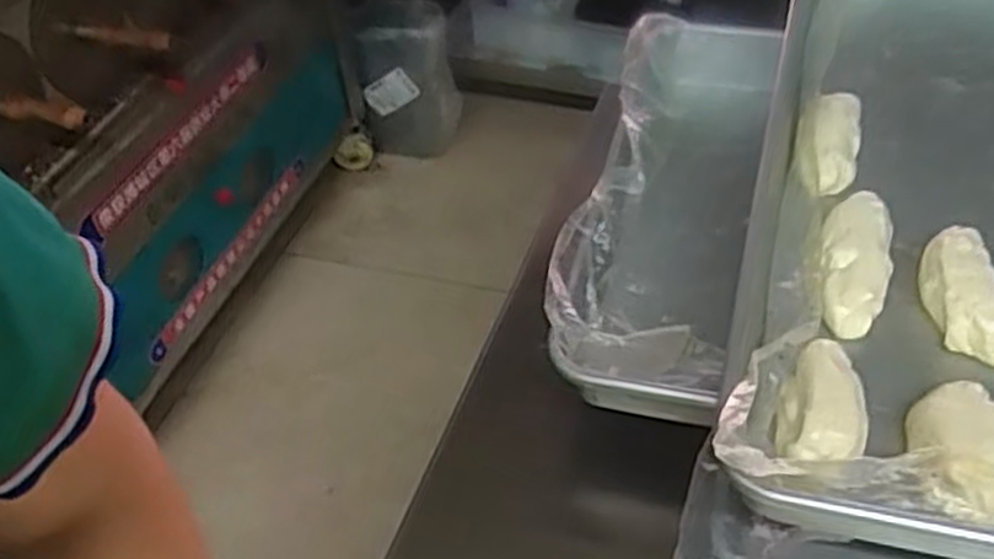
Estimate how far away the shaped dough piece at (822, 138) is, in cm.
62.8
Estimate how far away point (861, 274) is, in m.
0.544
